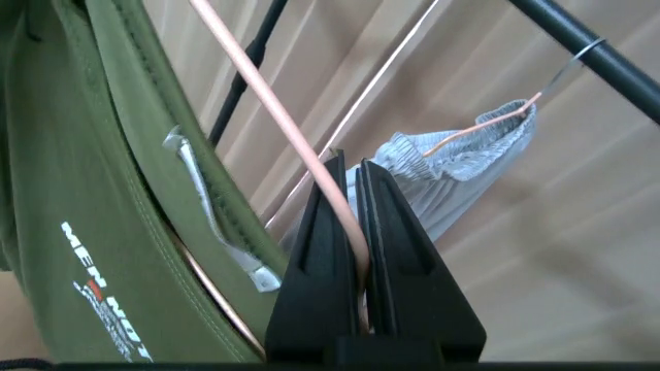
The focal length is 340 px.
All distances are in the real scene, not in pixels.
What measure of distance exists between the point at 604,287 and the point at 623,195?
0.169m

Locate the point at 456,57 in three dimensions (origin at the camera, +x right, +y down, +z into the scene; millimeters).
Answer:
(206, -209, 533)

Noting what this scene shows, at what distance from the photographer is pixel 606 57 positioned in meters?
0.270

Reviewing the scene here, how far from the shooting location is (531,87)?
1.614ft

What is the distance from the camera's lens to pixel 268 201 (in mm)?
918

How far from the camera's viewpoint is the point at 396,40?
558mm

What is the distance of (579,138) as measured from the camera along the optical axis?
19.44 inches

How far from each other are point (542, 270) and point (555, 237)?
0.074 m

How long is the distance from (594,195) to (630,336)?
26.5 centimetres

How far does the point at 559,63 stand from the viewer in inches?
18.23

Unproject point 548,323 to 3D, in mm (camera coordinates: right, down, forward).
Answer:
(420, 260, 628)

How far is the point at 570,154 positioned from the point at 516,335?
1.289ft

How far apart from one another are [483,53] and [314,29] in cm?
30.8

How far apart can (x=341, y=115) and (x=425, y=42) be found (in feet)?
0.682

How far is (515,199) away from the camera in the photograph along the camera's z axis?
22.88 inches

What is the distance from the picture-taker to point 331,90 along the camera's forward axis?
66.4 centimetres

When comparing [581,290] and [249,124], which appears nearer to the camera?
[581,290]

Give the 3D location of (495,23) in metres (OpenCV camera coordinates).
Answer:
(0.242, -0.237, 0.477)

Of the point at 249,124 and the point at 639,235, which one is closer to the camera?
the point at 639,235

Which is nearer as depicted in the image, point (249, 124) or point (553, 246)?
point (553, 246)

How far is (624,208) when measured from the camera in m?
0.493
